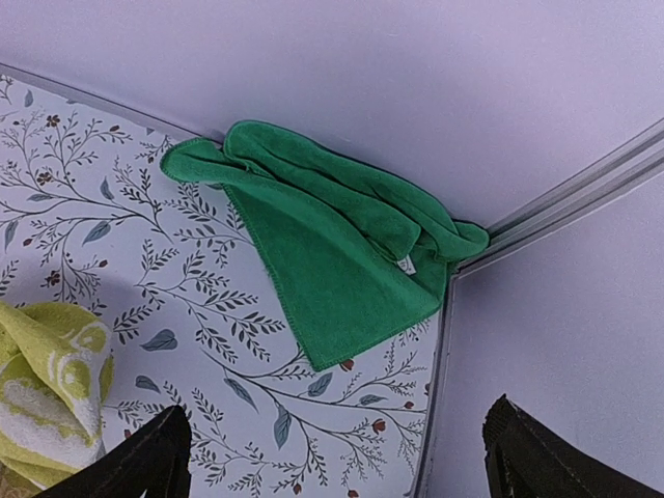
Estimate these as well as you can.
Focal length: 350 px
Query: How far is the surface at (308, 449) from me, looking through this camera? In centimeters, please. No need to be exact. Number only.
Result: 28
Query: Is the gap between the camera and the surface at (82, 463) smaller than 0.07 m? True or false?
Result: False
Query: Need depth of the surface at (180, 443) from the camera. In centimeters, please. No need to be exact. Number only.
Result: 8
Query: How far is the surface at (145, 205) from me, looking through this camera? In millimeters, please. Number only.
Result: 305
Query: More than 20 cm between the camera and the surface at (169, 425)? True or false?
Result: False
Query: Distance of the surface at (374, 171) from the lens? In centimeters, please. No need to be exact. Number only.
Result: 35
